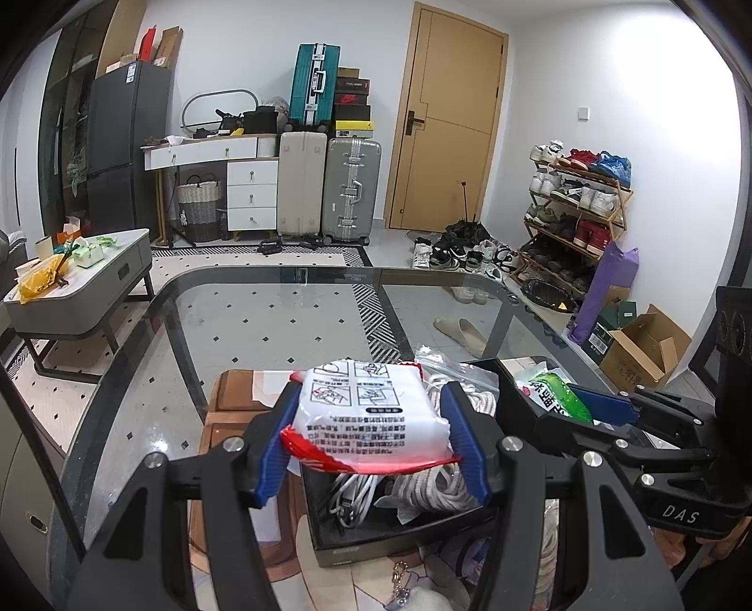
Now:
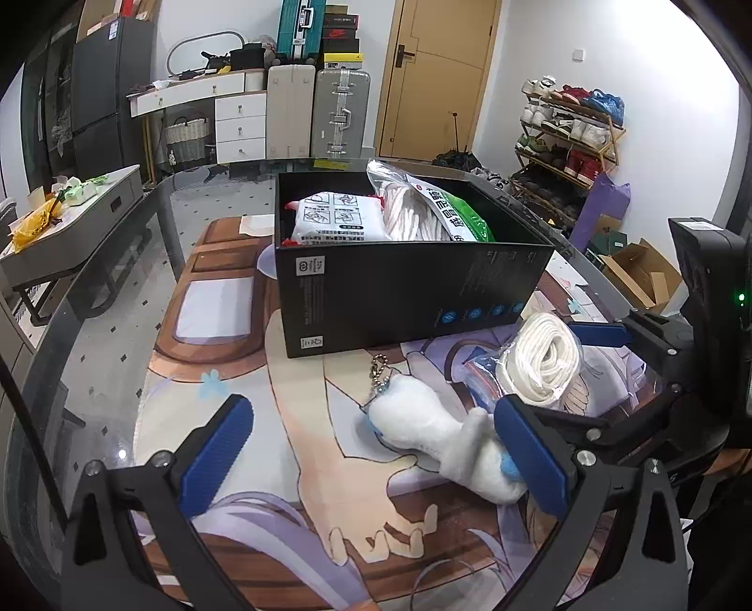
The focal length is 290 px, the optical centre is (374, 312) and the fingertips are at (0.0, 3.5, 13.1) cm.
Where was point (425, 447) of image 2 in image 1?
out of view
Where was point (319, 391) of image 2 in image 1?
[349, 596]
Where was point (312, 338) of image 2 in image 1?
[342, 551]
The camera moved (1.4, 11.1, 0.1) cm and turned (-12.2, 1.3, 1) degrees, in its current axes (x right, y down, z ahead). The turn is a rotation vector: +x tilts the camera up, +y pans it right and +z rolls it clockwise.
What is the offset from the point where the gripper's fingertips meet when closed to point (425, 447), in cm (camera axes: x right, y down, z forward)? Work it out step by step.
Same point in image 1: out of view, so can't triangulate
Estimated depth ≈ 12.2 cm
Right of the camera ≈ 2.3 cm
Down from the camera ≈ 6.2 cm
Offset = (right, down, depth) - fingertips = (2.3, 6.2, 12.2) - (0.0, 3.5, 13.1) = (2.3, 2.7, -0.9) cm
Would the fingertips close on that exact spot? no
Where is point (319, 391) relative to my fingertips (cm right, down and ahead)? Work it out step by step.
Same point in image 1: (349, 596)
Lens distortion: too large to triangulate
Estimated depth ≈ 15.3 cm
Right of the camera ≈ -3.0 cm
Down from the camera ≈ 4.3 cm
Offset = (right, down, depth) - fingertips = (-3.0, 4.3, 15.3) - (0.0, 3.5, 13.1) = (-3.0, 0.8, 2.2) cm
Would the fingertips close on that exact spot? no
